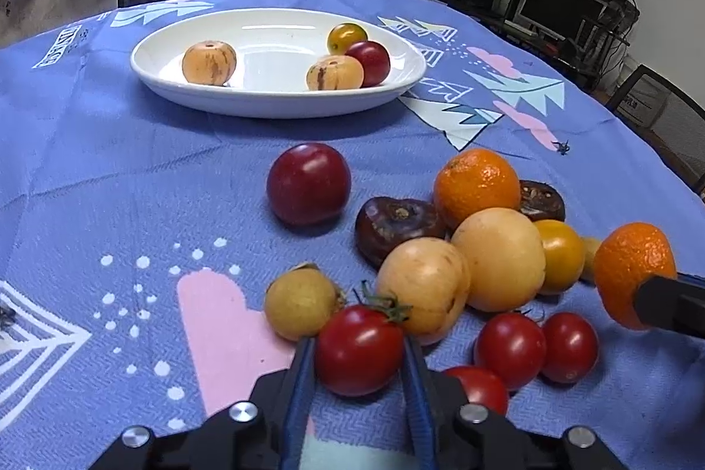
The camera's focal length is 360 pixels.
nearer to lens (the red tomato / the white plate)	The red tomato.
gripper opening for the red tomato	2.8 cm.
